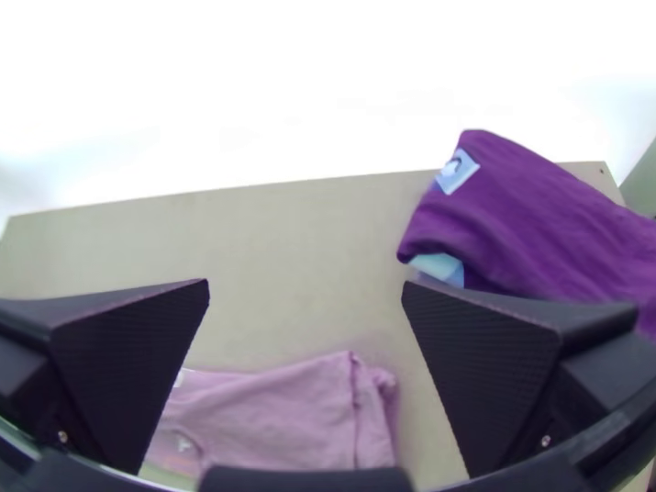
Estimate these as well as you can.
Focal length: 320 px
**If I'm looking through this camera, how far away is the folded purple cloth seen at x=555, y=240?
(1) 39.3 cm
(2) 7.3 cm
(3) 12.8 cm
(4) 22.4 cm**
4

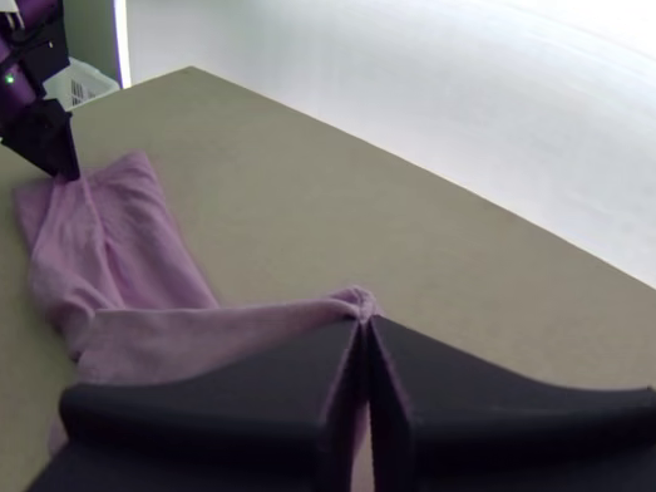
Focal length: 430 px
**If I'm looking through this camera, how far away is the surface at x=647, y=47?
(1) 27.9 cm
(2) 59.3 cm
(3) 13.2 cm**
1

